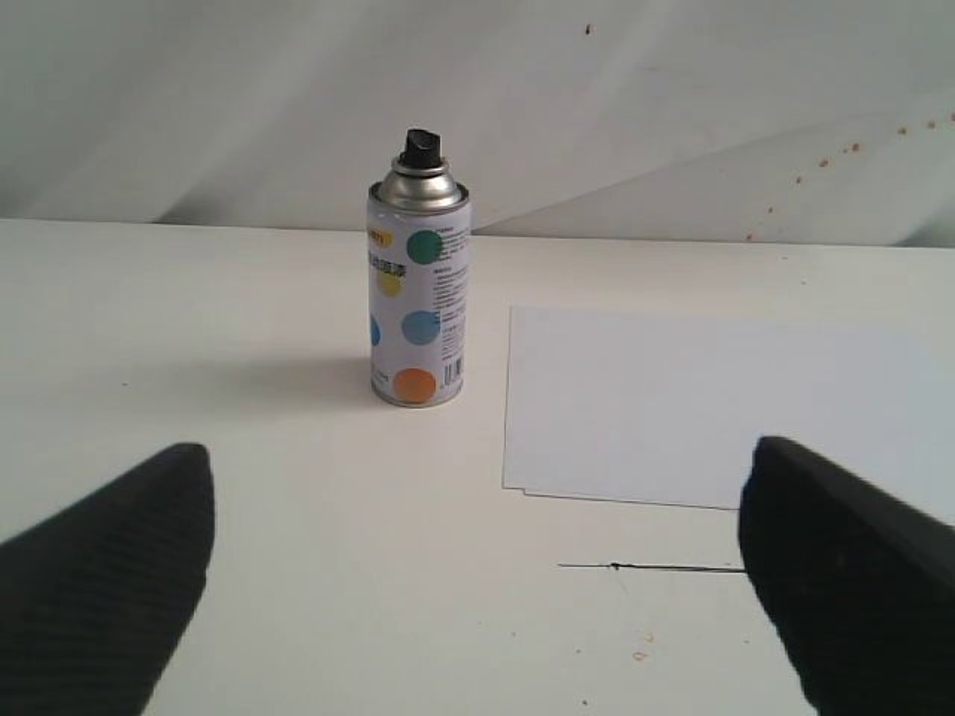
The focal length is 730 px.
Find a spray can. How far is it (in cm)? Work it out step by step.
Location: (420, 285)
Edges: (418, 129), (418, 407)
Size in pixels = 407 - 129 = 278 px
Actual size ~ 16.9 cm
Depth = focal length * actual size / size in pixels = 730 * 16.9 / 278 = 44.4 cm
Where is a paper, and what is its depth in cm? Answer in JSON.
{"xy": [716, 402], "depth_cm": 47.9}
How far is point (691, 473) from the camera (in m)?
0.418
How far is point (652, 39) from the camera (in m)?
0.609
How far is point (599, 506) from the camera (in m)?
0.393
